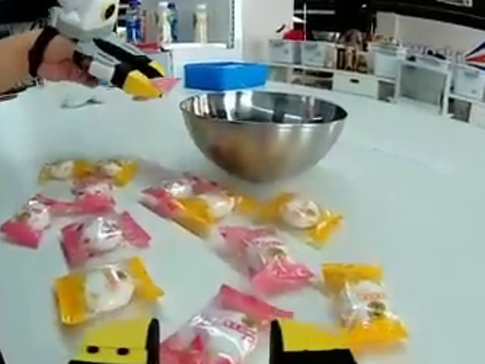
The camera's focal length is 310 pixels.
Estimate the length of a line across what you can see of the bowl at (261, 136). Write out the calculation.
Physical span ≈ 15.8 cm
Edges: (191, 136), (338, 136)
Apparent span = 338 - 191 = 147 px
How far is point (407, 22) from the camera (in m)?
5.428
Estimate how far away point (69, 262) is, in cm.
22.6
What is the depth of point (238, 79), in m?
1.045
